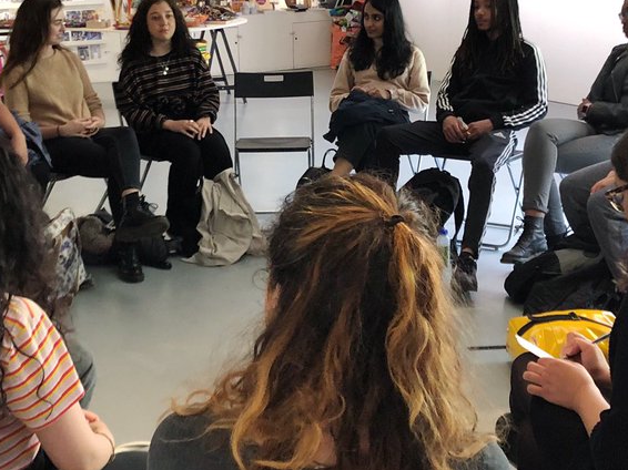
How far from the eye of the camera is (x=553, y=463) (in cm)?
197

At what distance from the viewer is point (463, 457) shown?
48.0 inches

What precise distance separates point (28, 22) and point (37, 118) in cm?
46

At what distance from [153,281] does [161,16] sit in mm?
1326

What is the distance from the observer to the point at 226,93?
9087mm

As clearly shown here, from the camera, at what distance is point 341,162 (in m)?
4.92

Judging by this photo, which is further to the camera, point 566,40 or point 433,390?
point 566,40

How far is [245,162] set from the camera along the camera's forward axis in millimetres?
6617

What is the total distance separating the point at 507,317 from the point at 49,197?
9.61 feet

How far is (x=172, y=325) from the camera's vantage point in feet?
13.1

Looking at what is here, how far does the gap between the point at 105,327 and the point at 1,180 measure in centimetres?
232

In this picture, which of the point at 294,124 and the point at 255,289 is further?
the point at 294,124

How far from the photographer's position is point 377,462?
3.83 feet

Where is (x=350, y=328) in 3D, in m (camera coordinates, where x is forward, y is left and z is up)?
(1.18, -0.04, -0.11)

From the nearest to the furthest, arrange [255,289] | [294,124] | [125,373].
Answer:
[125,373]
[255,289]
[294,124]

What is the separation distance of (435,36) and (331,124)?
18.4 feet

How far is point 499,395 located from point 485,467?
83.6 inches

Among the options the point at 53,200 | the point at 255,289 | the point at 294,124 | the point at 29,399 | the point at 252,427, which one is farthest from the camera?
the point at 294,124

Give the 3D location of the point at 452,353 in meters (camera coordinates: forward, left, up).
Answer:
(1.25, -0.17, -0.15)

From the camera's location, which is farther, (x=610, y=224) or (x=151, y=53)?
(x=151, y=53)

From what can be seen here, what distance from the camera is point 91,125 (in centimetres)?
469

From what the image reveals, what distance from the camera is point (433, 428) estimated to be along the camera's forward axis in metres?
1.19

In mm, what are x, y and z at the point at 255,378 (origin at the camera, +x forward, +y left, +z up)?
(1223, 72, -176)
